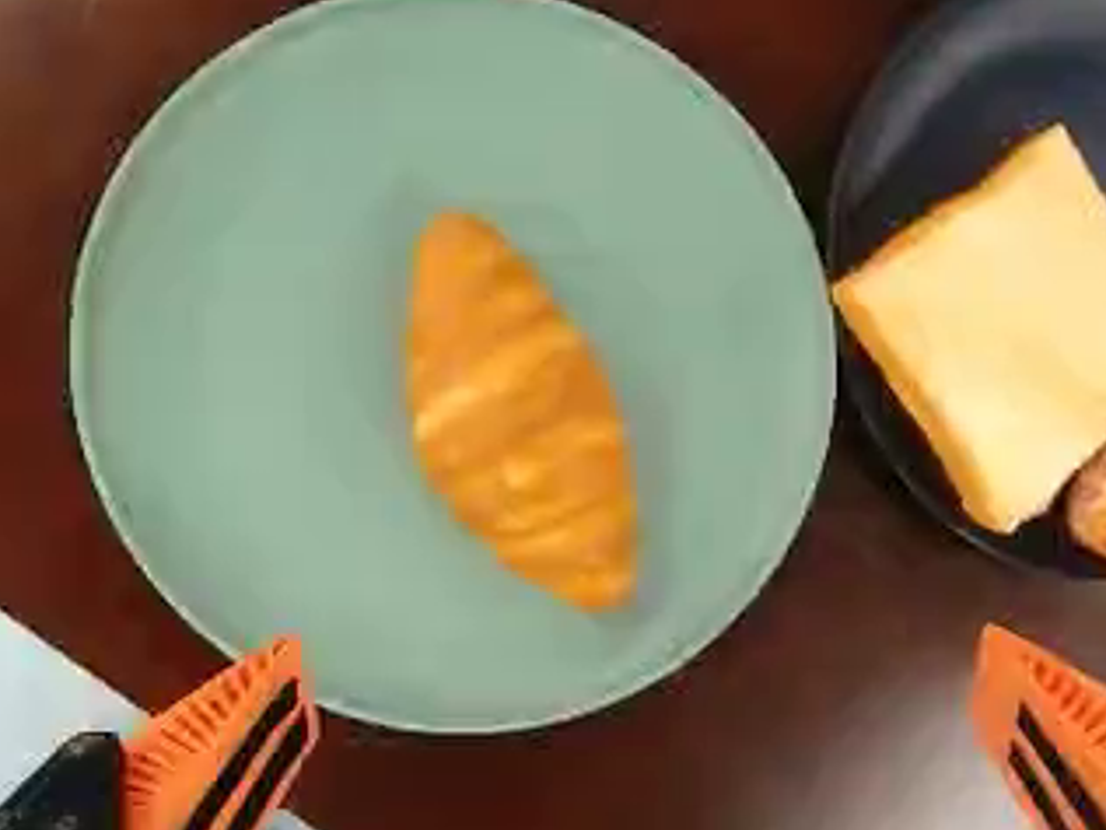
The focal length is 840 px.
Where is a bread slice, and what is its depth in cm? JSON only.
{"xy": [1016, 320], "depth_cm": 30.7}
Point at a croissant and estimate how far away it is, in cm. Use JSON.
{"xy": [512, 400], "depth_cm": 25.9}
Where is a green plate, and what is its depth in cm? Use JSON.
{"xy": [239, 295], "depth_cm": 27.7}
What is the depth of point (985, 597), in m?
0.35
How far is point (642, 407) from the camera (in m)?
0.31
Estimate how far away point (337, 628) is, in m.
0.28
